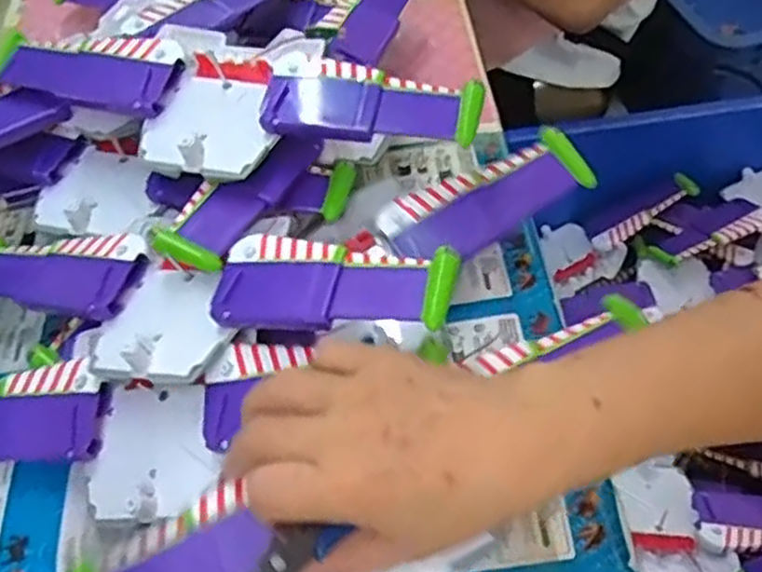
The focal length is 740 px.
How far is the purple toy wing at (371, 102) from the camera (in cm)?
40.7
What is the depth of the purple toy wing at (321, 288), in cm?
35.1
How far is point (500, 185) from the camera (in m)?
0.418
